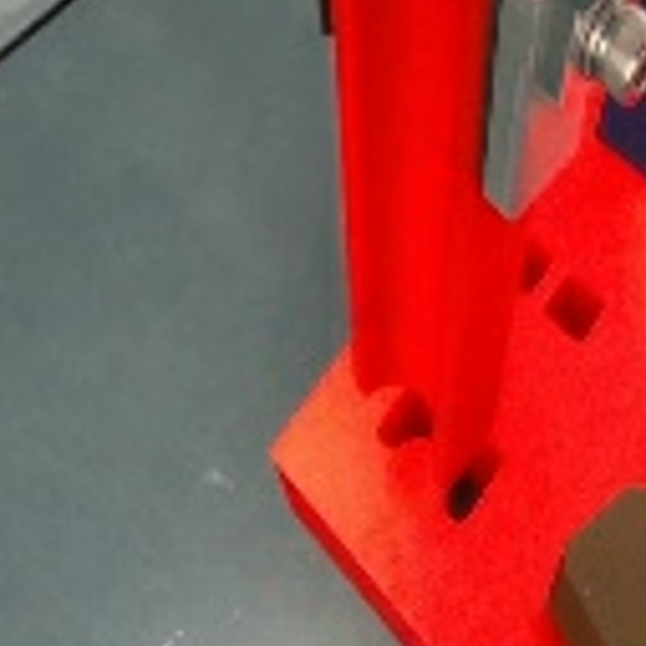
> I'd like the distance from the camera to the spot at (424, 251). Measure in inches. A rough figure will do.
That's 8in.
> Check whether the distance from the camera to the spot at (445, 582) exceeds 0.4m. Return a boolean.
false
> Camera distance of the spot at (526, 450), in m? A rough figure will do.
Its depth is about 0.29m.
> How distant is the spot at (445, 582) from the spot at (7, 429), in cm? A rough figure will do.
Roughly 21cm.
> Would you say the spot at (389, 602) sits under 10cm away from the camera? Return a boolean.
false
